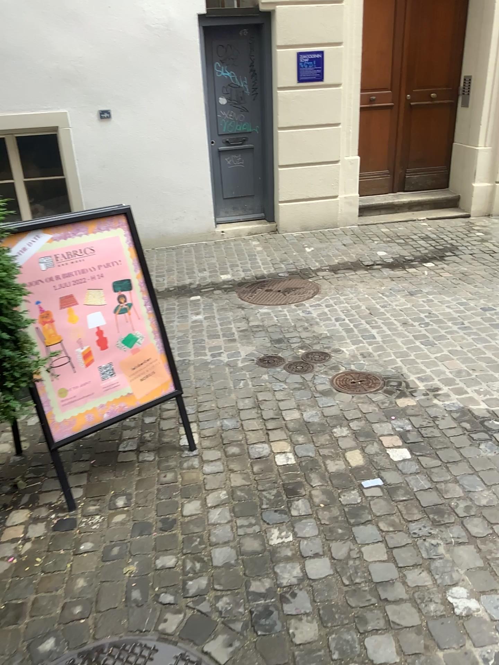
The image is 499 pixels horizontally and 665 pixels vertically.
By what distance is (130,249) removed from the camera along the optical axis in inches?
95.7

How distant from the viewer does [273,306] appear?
4.37m

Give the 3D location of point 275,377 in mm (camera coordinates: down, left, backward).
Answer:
(300, -158, -3225)

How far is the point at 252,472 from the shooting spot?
241 centimetres

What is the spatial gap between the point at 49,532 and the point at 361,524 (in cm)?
120

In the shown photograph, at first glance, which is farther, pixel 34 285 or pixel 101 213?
pixel 101 213

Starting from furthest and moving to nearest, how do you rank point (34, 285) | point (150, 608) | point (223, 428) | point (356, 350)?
point (356, 350) → point (223, 428) → point (34, 285) → point (150, 608)

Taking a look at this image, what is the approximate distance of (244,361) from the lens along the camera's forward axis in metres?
3.46

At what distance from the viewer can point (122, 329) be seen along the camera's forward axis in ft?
7.88

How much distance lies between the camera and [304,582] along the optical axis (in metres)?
1.85

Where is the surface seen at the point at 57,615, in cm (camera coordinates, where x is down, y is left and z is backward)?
(94, 62, -178)

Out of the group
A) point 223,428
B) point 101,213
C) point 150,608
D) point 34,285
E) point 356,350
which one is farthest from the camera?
point 356,350

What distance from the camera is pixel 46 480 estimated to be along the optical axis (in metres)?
2.47

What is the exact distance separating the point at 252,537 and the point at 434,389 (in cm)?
141

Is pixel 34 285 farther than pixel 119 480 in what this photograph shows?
No

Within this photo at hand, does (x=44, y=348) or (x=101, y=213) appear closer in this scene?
(x=44, y=348)

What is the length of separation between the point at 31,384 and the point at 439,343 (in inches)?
97.9

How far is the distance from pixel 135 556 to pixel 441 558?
1.08 meters

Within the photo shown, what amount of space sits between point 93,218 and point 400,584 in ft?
5.94

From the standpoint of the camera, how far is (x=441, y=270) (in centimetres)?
488

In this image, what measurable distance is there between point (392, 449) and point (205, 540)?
3.11ft

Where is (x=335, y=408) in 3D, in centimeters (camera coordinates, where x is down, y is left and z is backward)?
(43, -45, -286)

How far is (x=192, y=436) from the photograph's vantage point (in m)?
2.71
